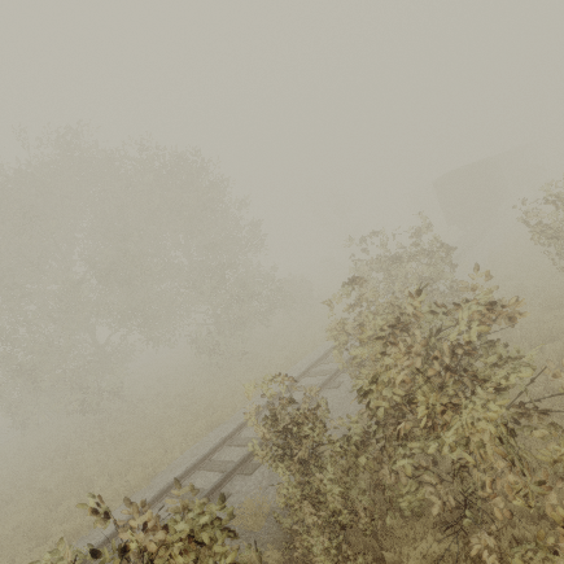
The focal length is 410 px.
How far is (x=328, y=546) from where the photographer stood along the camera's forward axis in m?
5.86

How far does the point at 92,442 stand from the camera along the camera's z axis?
17.6 metres

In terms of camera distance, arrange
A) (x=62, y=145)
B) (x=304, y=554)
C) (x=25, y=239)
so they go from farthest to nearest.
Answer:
1. (x=62, y=145)
2. (x=25, y=239)
3. (x=304, y=554)

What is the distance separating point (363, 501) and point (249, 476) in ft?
11.4

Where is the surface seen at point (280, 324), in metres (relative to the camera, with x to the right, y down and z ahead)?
(-0.16, 2.88, 27.10)

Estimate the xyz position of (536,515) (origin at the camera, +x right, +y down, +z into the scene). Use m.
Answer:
(3.77, 3.49, 6.20)

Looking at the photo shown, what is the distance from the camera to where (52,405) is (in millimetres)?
20380

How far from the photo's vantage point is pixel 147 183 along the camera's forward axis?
71.0 feet

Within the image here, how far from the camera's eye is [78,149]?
67.3 feet

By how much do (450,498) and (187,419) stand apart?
490 inches

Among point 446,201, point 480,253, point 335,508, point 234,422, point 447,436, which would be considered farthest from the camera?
point 446,201

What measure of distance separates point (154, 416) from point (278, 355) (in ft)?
20.1

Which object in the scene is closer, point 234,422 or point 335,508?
point 335,508

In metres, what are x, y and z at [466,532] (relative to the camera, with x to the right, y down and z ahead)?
(2.73, 3.74, 6.13)

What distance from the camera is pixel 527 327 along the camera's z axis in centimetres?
1260

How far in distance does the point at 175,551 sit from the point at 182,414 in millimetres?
14431

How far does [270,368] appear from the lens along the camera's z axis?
18.4 meters

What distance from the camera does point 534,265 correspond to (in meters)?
18.5

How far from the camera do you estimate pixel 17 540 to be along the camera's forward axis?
11.3 meters

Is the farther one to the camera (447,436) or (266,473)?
(266,473)

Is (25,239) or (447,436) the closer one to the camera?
(447,436)
